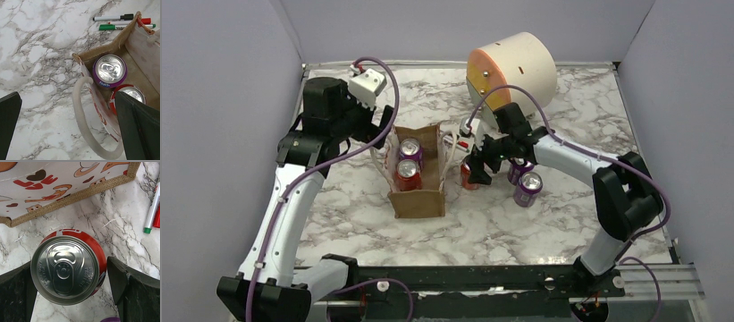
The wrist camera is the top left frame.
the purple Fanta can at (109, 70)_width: 0.06 metres
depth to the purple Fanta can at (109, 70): 0.30 metres
